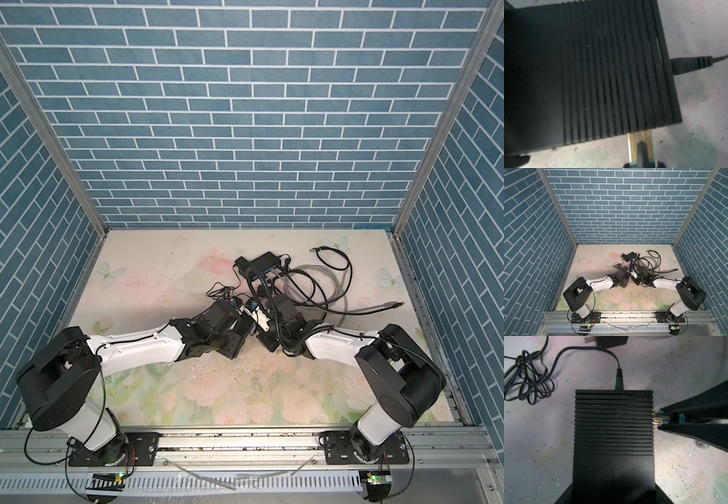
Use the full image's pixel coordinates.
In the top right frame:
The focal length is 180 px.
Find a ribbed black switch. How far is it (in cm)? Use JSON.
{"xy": [617, 68], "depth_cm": 8.3}
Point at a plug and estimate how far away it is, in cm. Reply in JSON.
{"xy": [639, 143], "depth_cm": 7.9}
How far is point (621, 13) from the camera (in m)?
0.092
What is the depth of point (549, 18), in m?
0.091
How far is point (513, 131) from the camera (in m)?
0.074
